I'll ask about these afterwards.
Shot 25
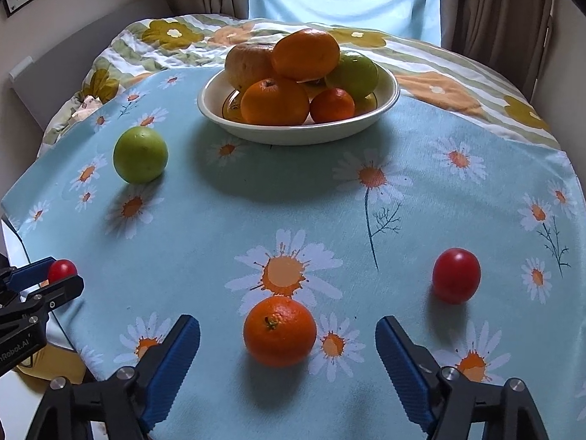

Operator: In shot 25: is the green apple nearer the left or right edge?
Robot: Left
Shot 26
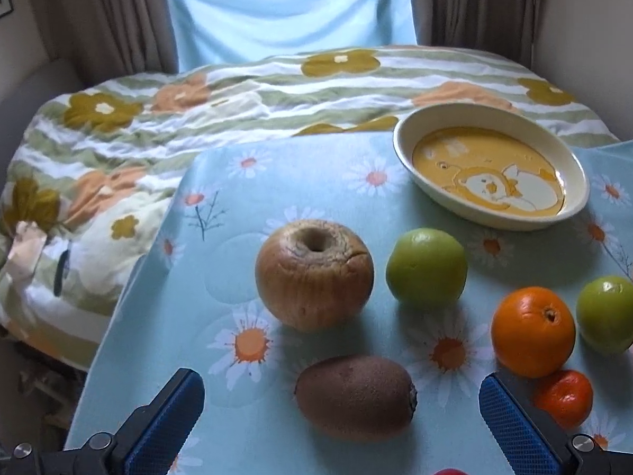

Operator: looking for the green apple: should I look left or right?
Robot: Right
